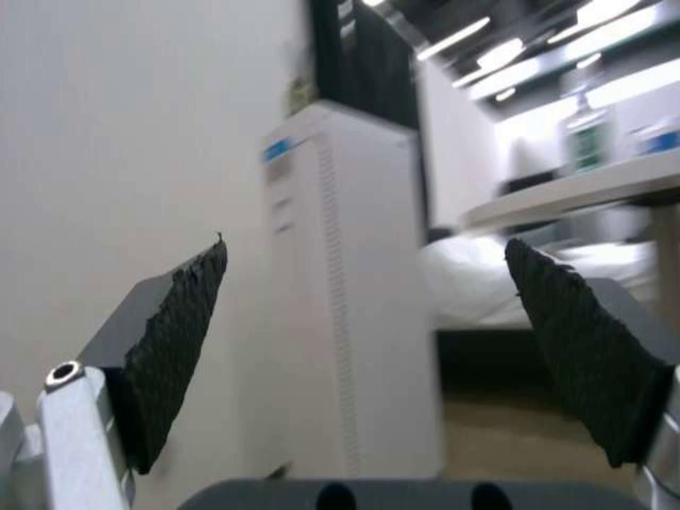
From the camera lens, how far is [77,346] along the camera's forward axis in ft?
3.227

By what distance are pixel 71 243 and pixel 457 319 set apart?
5.088ft

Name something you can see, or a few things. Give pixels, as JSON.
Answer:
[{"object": "tall white appliance", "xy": [333, 284]}]

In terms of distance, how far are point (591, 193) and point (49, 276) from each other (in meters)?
1.231

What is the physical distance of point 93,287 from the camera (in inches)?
40.45

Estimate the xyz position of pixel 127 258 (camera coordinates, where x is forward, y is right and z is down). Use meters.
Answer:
(1.110, -0.692, 0.013)

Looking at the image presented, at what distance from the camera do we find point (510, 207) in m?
0.452

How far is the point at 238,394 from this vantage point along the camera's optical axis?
4.581 feet

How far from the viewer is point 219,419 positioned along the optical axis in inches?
52.02

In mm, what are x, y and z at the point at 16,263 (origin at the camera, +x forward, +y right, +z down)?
(899, -854, 20)

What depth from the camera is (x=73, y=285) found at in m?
0.989

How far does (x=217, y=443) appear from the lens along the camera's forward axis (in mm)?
1306

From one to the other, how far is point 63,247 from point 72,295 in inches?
4.14

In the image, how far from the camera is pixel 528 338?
5.087ft
